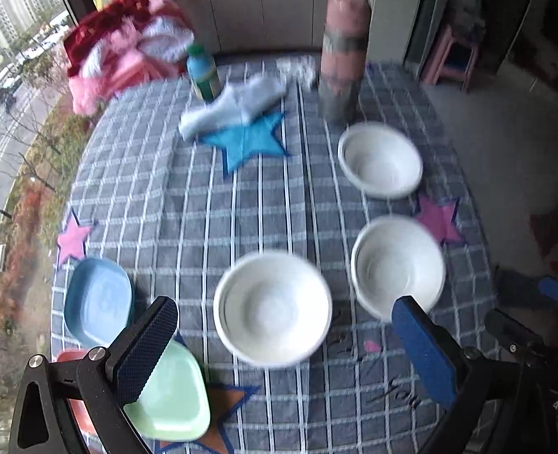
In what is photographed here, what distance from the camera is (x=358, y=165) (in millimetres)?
365

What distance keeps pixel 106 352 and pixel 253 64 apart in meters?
0.608

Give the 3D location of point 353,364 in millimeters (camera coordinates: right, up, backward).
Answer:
(94, -173, -279)

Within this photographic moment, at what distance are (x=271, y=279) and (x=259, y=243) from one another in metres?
0.056

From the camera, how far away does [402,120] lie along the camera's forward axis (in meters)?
0.422

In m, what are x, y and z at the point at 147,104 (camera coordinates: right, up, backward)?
(-0.301, 0.277, -0.478)

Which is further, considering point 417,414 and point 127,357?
point 417,414

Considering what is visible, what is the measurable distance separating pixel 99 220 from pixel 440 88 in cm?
189.6

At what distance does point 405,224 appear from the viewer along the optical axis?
0.307 metres

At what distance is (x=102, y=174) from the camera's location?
16.04 inches

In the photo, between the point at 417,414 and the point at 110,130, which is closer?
the point at 417,414

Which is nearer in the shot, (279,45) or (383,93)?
(383,93)

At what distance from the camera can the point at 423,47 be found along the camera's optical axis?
1.162m

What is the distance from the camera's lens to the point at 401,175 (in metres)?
0.358

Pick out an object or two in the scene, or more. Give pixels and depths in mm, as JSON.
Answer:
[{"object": "green-capped bottle", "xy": [203, 72], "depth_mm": 396}, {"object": "green plate", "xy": [169, 397], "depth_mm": 264}, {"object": "pale cloth", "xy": [233, 107], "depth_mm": 408}, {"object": "blue plate", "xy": [98, 301], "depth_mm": 318}]

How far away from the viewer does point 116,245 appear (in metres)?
0.355

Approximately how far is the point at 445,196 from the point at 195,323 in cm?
42.3

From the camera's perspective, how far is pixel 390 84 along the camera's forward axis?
0.465m
